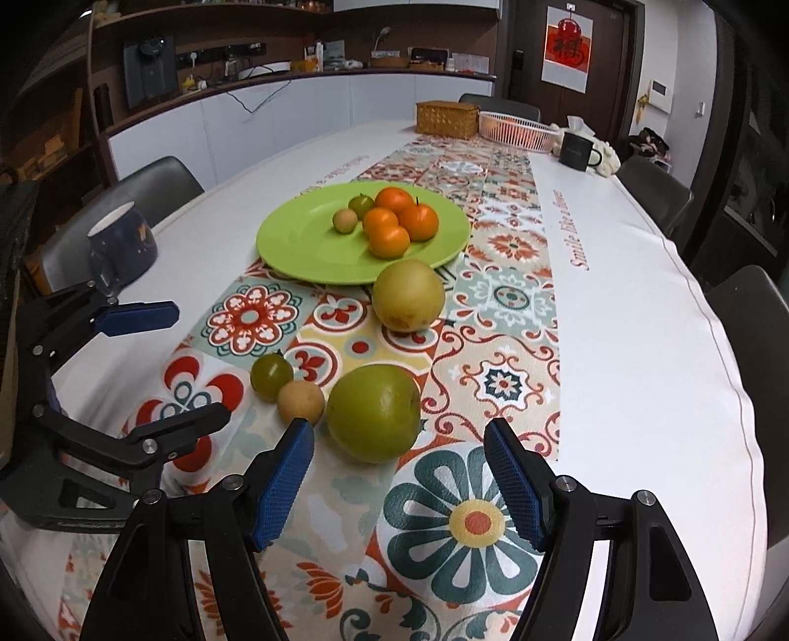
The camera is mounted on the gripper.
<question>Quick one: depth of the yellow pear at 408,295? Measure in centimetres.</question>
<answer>The depth is 18.9 centimetres.</answer>
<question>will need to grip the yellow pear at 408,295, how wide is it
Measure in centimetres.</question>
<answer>It measures about 4.9 centimetres.</answer>
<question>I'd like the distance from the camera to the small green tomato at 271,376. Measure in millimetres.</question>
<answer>I'd estimate 166 millimetres.</answer>
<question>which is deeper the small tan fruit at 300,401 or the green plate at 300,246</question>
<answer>Farther: the green plate</answer>
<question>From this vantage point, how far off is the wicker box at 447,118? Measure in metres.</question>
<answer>Roughly 0.661 metres from the viewpoint.</answer>
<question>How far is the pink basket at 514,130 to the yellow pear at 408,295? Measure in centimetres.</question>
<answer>approx 77.2 centimetres</answer>
